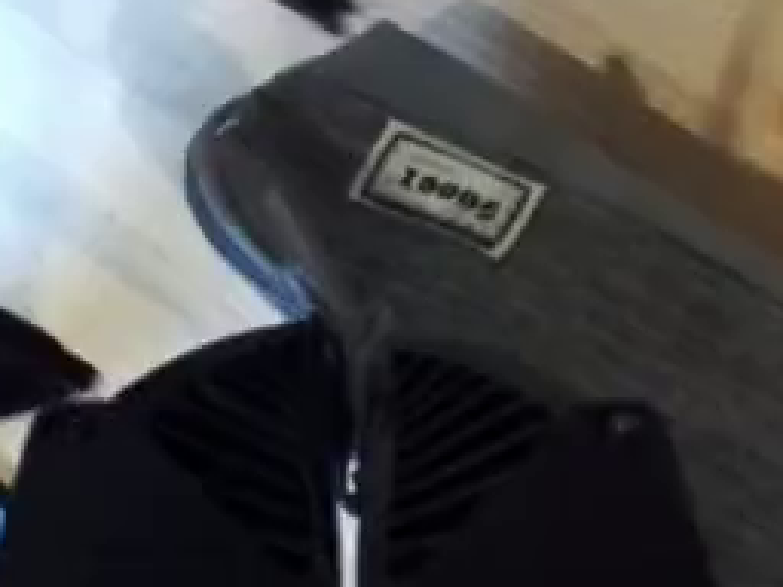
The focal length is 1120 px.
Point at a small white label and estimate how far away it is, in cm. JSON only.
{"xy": [429, 181], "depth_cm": 22.4}
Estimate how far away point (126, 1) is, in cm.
34.9
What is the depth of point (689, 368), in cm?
21.5
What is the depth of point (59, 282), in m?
0.41
